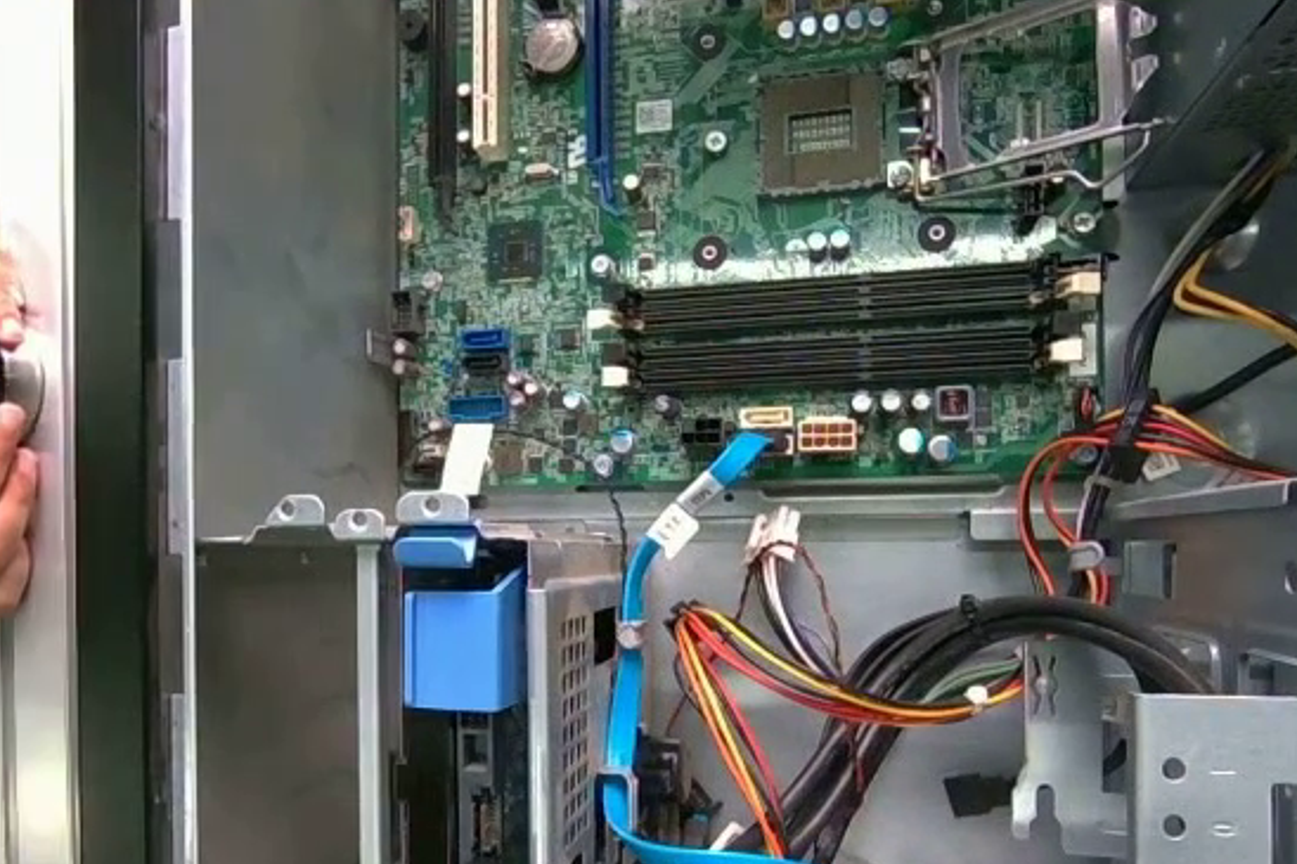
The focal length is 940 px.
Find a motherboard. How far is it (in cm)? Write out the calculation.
Pixel: (715, 204)
Opposite edges: (398, 228), (1101, 228)
Apparent size = 1101 − 398 = 703 px
Real size ≈ 24.0 cm
Distance = focal length × real size / apparent size = 940 × 24.0 / 703 = 32.1 cm
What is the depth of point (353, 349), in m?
0.33
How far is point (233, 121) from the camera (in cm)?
26.7
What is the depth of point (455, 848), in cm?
20.9
